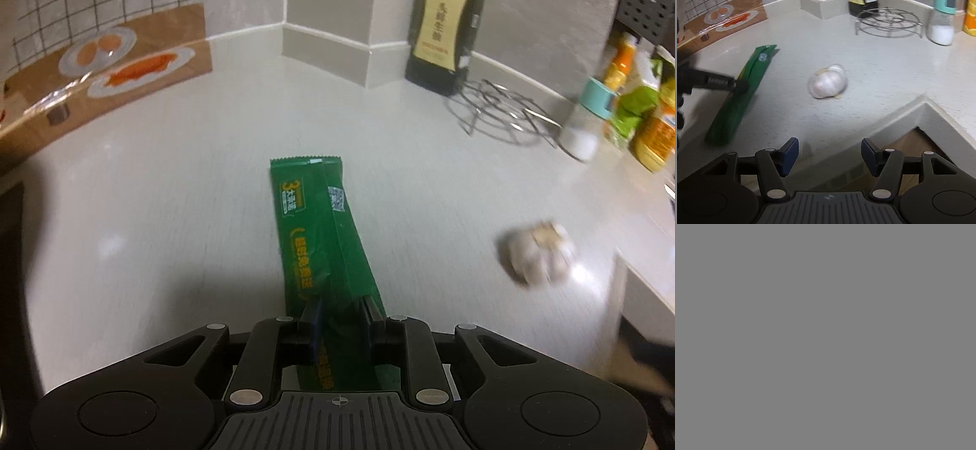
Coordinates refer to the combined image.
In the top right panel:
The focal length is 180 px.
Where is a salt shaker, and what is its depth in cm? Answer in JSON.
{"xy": [942, 18], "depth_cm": 29.1}
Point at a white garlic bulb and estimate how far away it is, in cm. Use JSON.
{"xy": [828, 82], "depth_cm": 22.7}
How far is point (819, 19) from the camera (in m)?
0.503
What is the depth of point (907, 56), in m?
0.306
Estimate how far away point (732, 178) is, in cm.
6.0
